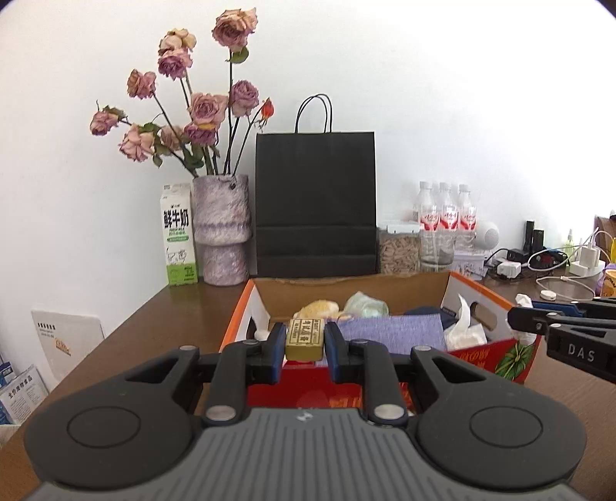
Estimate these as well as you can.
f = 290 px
[request] If an editor dragged the two together until they overlapped, respecting occlusion by depth, which of the small gold block at column 304, row 334 or the flower vase would stay fully visible? Return JSON.
[reply] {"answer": "the small gold block"}
[request] One statement says the milk carton at column 178, row 241 is right of the image centre; another says it is left. Which should be rejected, the second or the first? Return JSON.
[reply] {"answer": "the first"}
